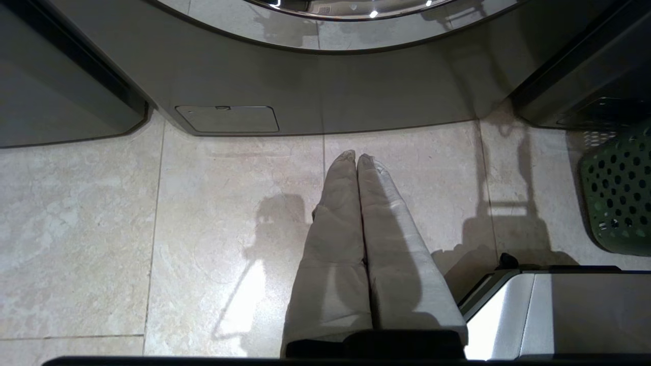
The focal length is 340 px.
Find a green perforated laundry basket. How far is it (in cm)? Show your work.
Location: (616, 166)
Edge pixels: (615, 137), (615, 252)
Size in the image = 252 - 137 = 115 px
Real size ≈ 21.8 cm
Depth = focal length · real size / size in the image = 340 · 21.8 / 115 = 64.5 cm
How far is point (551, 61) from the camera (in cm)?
56.4
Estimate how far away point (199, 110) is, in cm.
55.9
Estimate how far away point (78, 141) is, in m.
0.69
